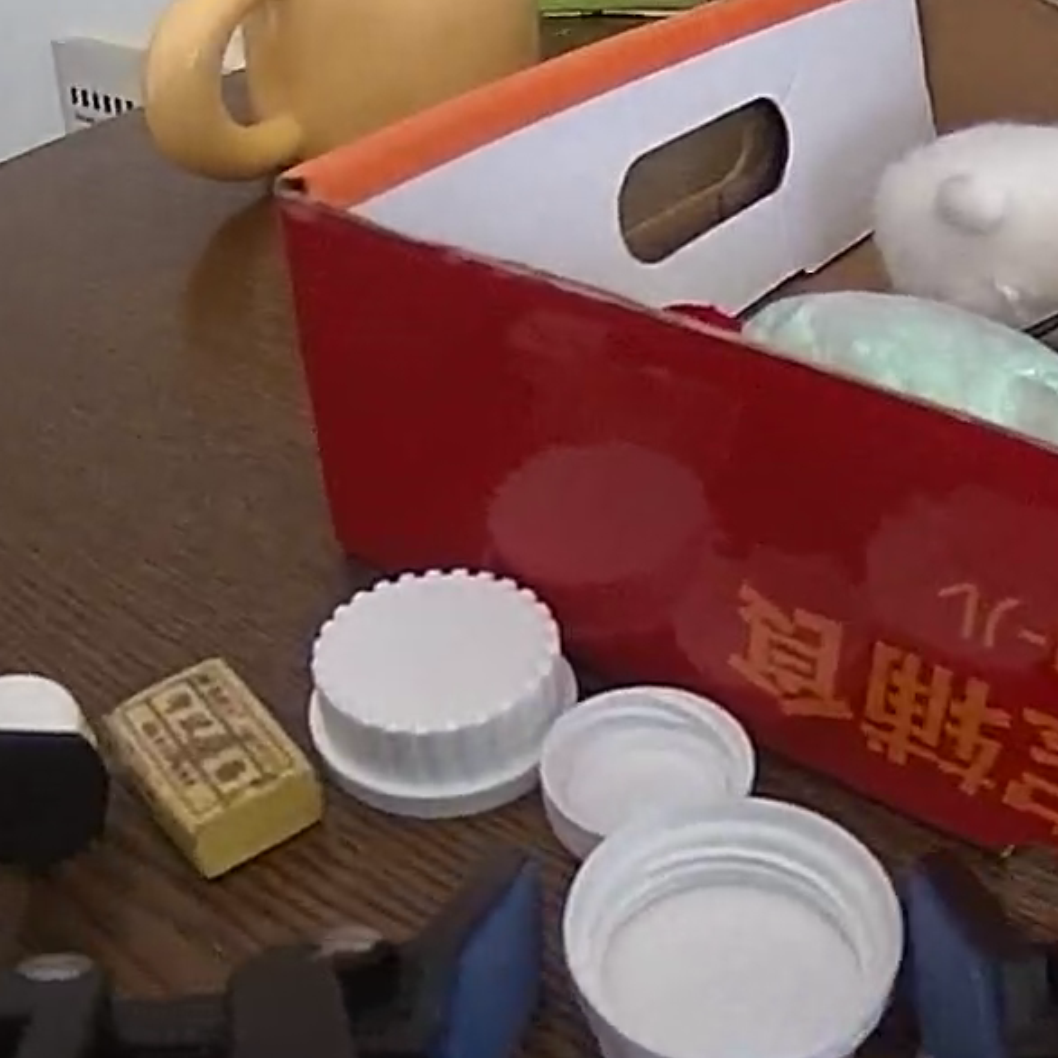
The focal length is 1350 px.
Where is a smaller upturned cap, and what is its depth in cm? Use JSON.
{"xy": [643, 766], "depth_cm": 18.8}
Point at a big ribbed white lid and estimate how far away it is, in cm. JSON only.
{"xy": [437, 688], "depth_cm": 19.0}
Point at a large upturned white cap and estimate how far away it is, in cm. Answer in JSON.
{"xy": [737, 952], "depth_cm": 15.9}
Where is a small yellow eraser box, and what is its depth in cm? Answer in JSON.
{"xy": [213, 762], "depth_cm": 18.1}
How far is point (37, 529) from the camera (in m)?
0.245
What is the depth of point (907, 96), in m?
0.357
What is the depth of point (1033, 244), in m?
0.272
